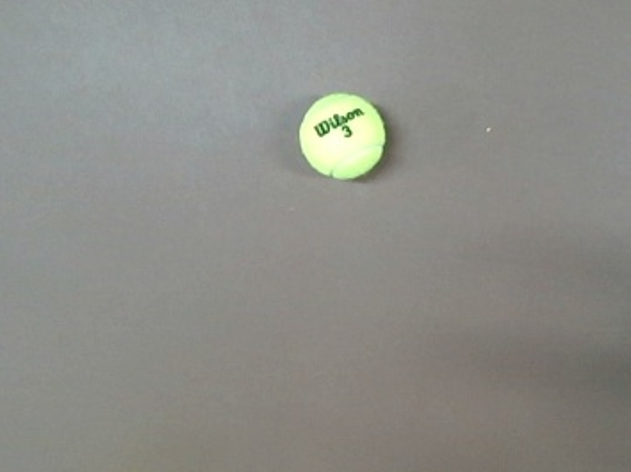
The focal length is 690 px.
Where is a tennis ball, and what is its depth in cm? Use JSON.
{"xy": [341, 132], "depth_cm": 53.7}
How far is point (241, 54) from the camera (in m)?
0.589
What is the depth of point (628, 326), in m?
0.620
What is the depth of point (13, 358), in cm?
64.0
